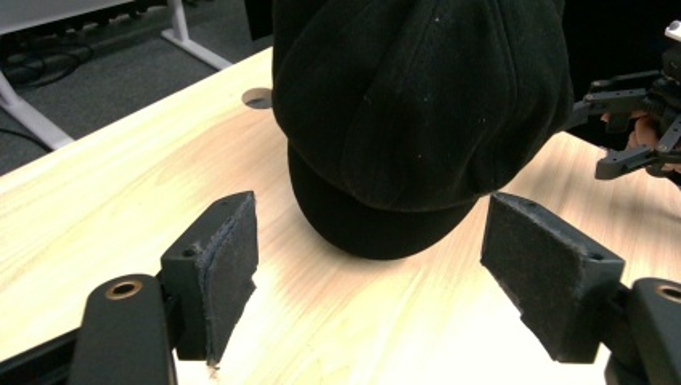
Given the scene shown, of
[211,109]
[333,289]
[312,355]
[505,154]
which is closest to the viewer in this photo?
[505,154]

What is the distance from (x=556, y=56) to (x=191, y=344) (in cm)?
22.0

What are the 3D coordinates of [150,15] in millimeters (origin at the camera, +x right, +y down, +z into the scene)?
(-1024, -956, 1858)

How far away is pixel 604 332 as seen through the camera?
0.224 ft

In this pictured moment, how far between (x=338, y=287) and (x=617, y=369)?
255 millimetres

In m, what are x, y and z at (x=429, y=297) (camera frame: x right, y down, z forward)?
(0.080, 0.094, 0.313)

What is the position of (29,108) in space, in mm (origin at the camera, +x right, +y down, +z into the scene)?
(-1135, -309, 1263)

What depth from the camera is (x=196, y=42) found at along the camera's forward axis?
1.757 metres

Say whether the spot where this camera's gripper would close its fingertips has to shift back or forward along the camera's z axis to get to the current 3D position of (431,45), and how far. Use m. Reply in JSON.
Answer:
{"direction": "forward", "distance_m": 0.061}

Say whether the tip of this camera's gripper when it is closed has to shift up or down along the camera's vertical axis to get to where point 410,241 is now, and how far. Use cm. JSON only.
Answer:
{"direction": "down", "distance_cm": 3.2}

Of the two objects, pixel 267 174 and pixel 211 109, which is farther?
pixel 211 109

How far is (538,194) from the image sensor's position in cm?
41.5

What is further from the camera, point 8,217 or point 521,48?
point 8,217

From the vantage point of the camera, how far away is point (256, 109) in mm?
452

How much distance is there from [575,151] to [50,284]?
608 millimetres

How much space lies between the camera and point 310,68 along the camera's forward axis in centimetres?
20.2

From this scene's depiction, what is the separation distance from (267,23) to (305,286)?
4.880ft

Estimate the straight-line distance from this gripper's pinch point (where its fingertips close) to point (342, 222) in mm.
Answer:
167

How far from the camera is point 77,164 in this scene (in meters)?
0.358

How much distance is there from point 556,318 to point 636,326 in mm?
16

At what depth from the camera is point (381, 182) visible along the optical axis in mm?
213

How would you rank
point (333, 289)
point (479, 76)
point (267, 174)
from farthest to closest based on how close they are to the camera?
point (267, 174), point (333, 289), point (479, 76)

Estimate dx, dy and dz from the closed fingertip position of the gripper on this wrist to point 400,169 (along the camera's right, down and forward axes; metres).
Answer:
(0.026, -0.021, 0.092)

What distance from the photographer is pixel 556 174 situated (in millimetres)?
443

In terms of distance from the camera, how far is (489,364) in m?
0.281

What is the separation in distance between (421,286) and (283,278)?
125mm

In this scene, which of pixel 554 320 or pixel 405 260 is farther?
pixel 405 260
